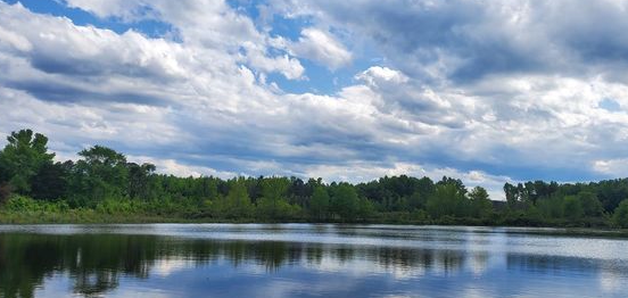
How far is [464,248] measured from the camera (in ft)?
203

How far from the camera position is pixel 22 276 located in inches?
1139

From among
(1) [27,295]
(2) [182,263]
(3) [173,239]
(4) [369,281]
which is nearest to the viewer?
(1) [27,295]

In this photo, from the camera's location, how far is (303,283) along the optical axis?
31.2m

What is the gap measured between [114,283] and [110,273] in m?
3.98

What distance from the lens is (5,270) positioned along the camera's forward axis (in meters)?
31.0

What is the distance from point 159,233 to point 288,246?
24.0m

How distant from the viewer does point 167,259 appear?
132 feet

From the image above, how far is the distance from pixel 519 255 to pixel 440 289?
27.3 m

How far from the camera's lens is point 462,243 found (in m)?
70.5

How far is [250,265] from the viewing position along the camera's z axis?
39090 millimetres

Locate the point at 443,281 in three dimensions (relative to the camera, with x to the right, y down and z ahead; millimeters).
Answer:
(7246, 7440, 33456)

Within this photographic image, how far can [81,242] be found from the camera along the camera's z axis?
52.5 m

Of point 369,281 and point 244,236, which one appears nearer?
point 369,281

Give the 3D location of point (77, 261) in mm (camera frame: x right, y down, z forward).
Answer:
(-14603, 6941, 37301)

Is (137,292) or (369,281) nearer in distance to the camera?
(137,292)

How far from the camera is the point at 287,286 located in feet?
98.7

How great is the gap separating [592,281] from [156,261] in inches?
1081

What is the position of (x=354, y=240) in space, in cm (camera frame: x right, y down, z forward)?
(480, 1087, 7088)

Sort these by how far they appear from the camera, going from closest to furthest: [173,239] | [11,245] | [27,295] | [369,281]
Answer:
[27,295] < [369,281] < [11,245] < [173,239]

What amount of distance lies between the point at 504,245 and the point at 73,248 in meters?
47.7

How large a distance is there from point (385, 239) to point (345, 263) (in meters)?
33.8

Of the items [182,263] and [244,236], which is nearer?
[182,263]
